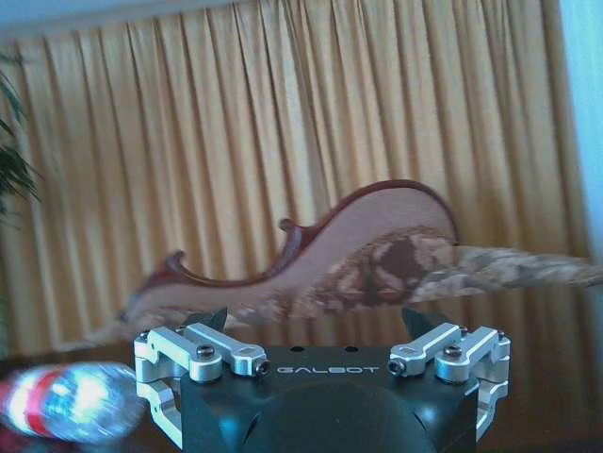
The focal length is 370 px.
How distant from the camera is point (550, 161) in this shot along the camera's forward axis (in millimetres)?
2224

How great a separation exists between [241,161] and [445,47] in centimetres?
142.8

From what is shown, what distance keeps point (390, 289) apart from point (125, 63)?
2096 millimetres

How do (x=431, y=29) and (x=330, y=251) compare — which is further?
(x=431, y=29)

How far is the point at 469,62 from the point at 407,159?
0.693 meters

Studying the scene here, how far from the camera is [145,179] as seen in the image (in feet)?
7.603

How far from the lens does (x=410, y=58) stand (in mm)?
2258

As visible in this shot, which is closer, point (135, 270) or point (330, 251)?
point (330, 251)

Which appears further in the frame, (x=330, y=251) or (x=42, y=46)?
(x=42, y=46)

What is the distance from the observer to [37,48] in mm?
2301

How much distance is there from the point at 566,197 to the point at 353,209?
1.438 meters

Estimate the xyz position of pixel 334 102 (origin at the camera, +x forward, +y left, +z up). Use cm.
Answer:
(228.3, -23.2, 78.1)

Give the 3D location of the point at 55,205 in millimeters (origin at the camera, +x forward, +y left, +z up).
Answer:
(2332, 1545, 148)

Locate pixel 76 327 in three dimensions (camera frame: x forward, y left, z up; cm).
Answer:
(234.2, 141.3, -63.7)

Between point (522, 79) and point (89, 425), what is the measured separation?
8.851 ft

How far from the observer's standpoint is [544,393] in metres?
0.314

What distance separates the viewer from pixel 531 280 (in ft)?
3.290

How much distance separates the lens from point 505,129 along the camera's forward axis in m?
2.224

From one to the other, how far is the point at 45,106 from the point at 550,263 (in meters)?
2.775

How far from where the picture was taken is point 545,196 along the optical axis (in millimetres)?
2241

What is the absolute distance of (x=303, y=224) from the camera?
2242mm
